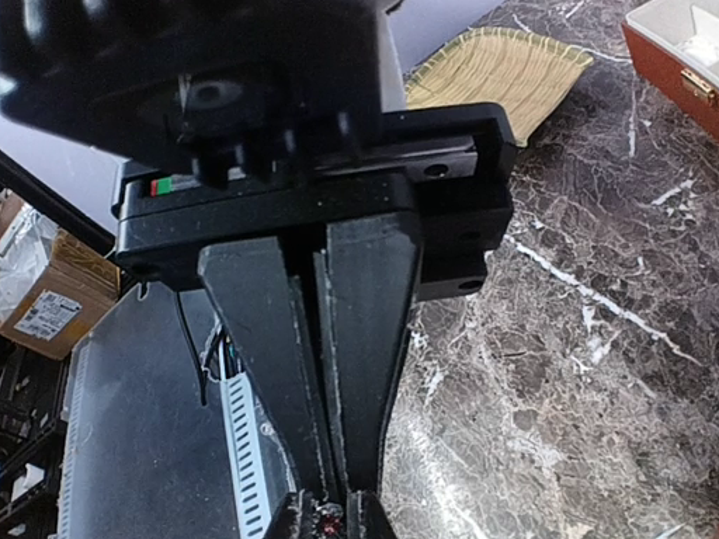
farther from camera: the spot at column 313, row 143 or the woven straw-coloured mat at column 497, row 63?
woven straw-coloured mat at column 497, row 63

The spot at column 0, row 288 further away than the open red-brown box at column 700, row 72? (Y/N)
Y.

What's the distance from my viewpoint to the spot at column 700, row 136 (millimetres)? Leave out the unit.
316

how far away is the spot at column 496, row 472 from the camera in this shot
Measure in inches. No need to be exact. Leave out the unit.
11

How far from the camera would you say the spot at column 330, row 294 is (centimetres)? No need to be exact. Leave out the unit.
10

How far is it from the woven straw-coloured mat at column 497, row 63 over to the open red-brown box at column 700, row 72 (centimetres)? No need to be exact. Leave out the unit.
26

